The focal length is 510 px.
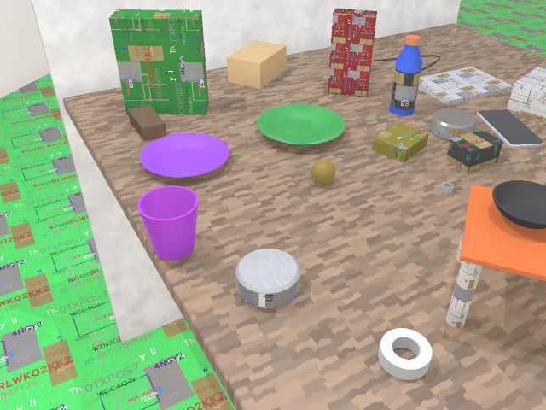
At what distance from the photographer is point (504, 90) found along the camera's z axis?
122.3 cm

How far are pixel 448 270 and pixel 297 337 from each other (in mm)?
248

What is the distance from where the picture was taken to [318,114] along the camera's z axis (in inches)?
42.89

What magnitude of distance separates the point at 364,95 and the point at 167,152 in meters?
0.492

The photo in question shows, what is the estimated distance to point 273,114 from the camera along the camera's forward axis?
108.3 cm

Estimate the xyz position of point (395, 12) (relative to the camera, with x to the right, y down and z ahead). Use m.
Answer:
(0.367, -0.577, 1.530)

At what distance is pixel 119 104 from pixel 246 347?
73.6 cm

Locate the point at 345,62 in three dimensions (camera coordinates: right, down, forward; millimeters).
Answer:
(165, -322, 1159)

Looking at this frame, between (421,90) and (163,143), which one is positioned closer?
(163,143)

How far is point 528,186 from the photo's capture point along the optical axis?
25.45 inches

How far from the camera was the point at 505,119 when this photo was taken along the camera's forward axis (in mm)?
1089

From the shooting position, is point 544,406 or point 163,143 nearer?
point 544,406

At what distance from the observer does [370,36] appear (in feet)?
3.652

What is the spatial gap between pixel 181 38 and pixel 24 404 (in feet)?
3.752

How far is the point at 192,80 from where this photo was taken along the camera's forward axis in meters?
1.070

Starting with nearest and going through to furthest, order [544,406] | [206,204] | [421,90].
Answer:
1. [544,406]
2. [206,204]
3. [421,90]

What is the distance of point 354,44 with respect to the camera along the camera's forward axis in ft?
3.714
